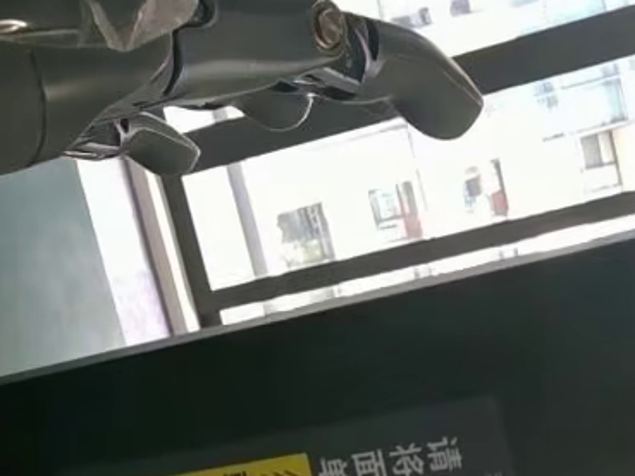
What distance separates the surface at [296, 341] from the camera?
~32.6 cm
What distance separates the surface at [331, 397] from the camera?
~32.6 cm
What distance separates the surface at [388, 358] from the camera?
~31.9 cm
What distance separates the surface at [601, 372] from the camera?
~30.8 cm
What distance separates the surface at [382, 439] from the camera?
~32.3 cm
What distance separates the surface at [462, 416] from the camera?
~31.7 cm
